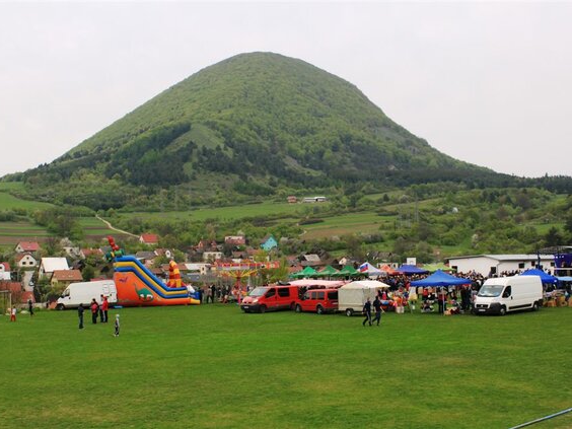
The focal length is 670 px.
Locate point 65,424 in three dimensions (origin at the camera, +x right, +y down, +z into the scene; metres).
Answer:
(-4.08, 3.89, 12.48)

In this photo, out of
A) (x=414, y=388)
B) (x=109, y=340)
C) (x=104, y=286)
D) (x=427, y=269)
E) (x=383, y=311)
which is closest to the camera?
(x=414, y=388)

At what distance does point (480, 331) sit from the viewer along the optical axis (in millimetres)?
24883

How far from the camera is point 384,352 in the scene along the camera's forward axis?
787 inches

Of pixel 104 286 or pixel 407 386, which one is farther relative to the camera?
pixel 104 286

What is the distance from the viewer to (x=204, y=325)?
30.6m

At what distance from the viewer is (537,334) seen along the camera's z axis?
2322 cm

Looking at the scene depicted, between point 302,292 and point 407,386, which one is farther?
point 302,292

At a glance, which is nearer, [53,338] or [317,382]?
[317,382]

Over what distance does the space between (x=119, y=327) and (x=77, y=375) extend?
1122cm

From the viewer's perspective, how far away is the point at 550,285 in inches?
1744

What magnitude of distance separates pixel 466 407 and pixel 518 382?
107 inches

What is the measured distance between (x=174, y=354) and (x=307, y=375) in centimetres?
594

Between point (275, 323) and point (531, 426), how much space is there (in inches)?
899

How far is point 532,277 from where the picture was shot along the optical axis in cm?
3292

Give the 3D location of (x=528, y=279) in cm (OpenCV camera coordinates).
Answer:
(1181, 316, 3252)

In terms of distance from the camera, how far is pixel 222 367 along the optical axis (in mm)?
18021

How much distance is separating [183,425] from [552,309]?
26.5m

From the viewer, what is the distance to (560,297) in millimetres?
35949

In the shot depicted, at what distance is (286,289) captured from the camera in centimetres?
3916

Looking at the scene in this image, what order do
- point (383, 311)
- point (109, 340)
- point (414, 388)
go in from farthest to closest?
1. point (383, 311)
2. point (109, 340)
3. point (414, 388)

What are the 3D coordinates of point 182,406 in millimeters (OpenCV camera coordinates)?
(-2102, 3878, 13612)

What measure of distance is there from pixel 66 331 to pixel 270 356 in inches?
521
